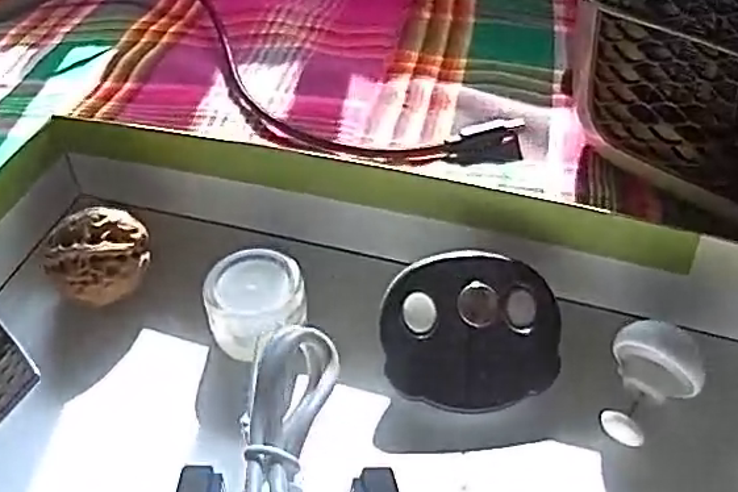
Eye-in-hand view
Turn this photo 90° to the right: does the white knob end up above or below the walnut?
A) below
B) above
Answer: A)
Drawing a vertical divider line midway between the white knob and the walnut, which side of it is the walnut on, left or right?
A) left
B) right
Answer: A)
